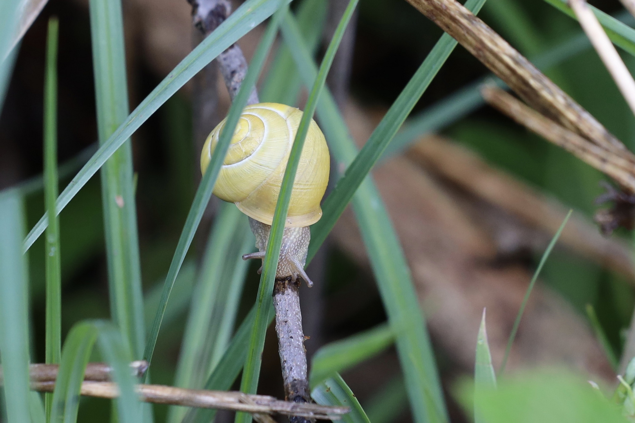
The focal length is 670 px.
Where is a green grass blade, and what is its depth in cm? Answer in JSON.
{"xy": [529, 292], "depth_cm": 9.8}
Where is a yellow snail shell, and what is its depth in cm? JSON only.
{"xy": [269, 165], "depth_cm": 10.3}
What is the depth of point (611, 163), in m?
0.10
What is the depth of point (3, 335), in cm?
7.7
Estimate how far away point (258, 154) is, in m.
0.10
